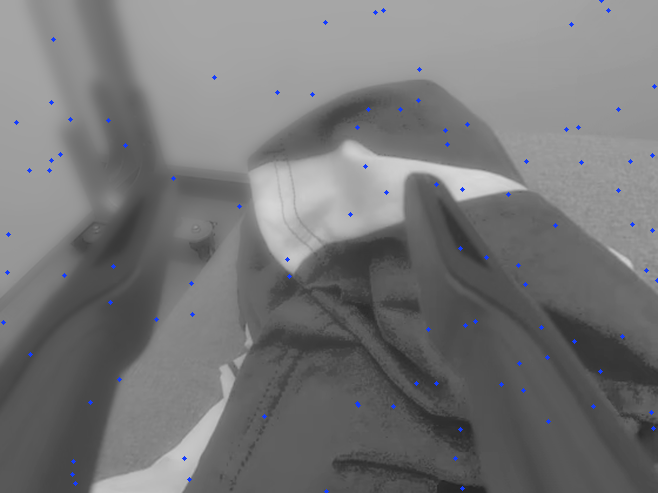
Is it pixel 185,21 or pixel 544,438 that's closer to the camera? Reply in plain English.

The nearer one is pixel 544,438.

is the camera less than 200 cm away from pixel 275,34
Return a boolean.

True

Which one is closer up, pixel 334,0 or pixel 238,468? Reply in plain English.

Closer: pixel 238,468

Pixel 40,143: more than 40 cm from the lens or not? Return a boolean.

True

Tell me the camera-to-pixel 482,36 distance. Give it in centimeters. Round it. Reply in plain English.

Close to 67 cm.

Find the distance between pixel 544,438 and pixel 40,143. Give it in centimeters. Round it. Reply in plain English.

Straight line: 87 cm.

